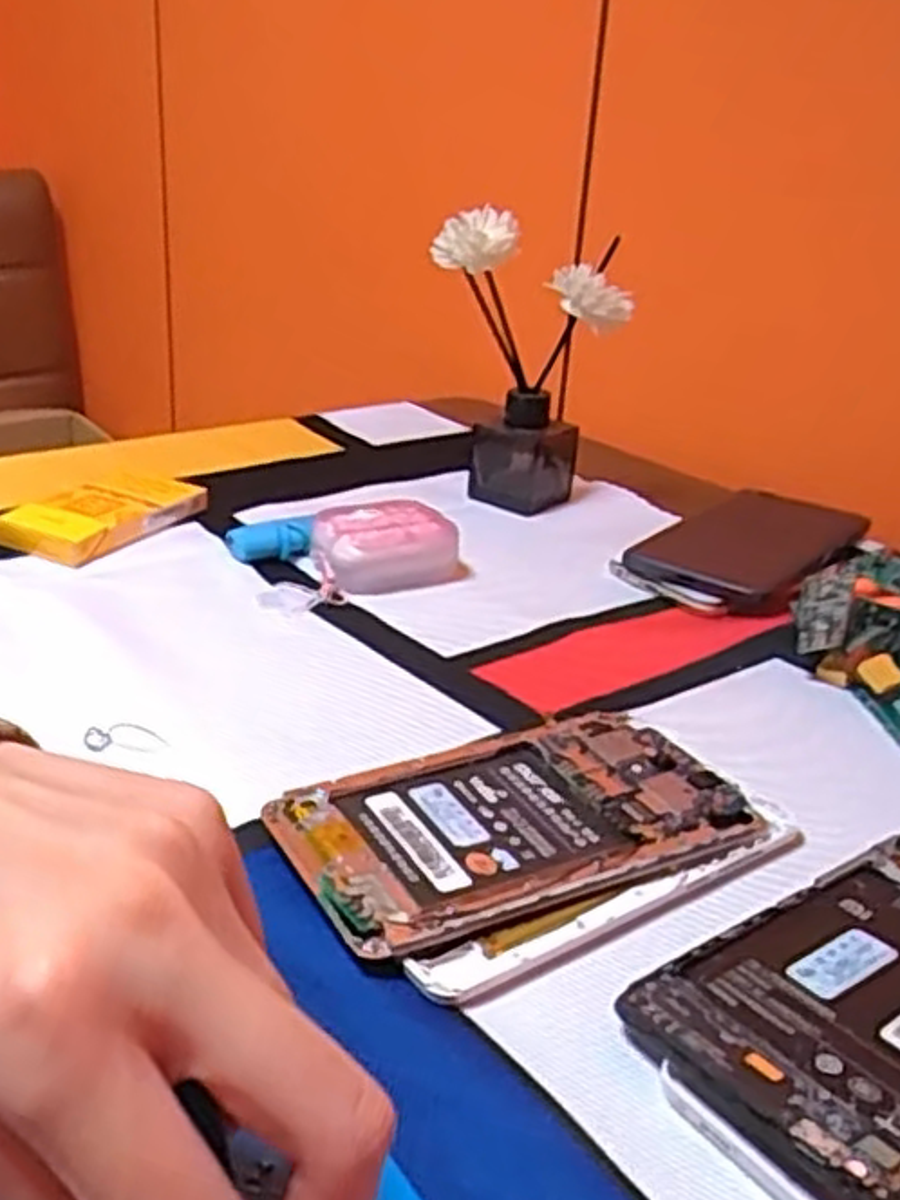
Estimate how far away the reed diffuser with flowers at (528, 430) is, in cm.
60.6
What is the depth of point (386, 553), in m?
0.51
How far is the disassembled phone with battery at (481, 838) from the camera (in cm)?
33.7
